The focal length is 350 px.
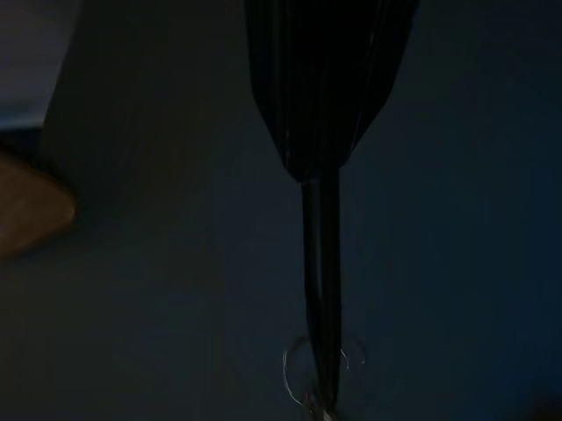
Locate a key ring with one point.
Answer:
[286,376]

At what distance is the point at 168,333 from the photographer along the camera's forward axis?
206 mm

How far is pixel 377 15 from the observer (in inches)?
2.25

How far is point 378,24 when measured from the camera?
59mm
